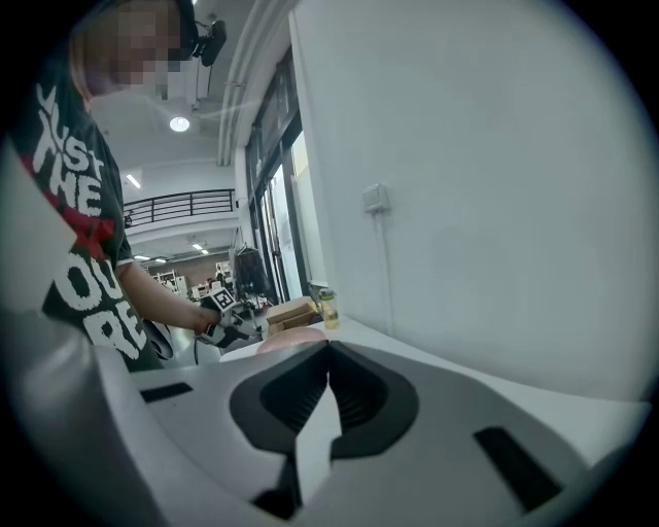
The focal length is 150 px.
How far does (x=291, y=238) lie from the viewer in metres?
1.702

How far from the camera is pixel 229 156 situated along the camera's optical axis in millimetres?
3801

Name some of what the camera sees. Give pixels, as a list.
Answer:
- pink plate (287, 342)

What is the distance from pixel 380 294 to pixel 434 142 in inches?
20.91

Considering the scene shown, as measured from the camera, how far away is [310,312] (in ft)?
2.883

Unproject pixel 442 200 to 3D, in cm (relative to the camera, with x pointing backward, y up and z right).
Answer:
(-34.4, 16.7, 29.0)

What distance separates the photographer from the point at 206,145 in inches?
127.55

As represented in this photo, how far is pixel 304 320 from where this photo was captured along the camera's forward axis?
2.789ft

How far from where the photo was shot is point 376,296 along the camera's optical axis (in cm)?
59.9

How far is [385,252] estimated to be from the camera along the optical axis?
52.9 cm

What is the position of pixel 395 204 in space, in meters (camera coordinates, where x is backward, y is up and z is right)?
(-0.459, 0.188, 0.203)

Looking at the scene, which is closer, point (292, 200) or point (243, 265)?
point (292, 200)

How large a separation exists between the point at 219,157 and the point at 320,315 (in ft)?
18.483

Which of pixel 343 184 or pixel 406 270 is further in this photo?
pixel 343 184

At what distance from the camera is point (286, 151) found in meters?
1.620

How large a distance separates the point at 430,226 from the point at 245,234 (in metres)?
4.125

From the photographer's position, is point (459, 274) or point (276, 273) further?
point (276, 273)

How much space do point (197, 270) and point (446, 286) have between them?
7.167 meters
